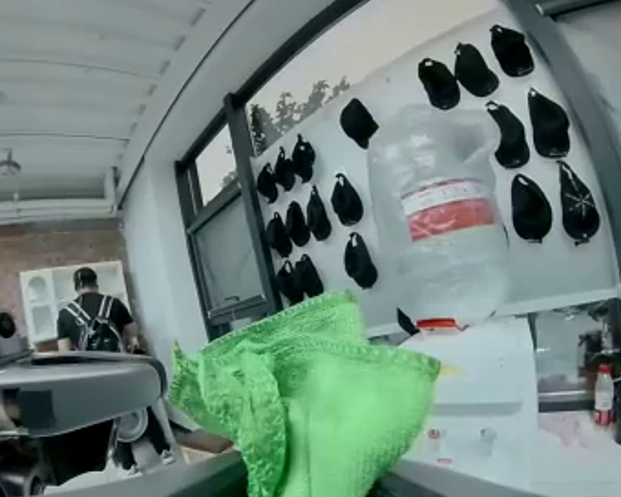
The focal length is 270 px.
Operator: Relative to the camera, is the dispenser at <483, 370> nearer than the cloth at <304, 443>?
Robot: no
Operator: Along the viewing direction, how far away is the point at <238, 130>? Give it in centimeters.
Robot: approx. 188.6 centimeters
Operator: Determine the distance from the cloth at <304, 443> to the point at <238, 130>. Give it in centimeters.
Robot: approx. 208.0 centimeters
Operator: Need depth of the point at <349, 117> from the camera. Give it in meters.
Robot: approx. 1.327 meters
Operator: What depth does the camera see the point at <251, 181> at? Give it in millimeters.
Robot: approx. 1799 millimeters
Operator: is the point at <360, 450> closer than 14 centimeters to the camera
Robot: yes
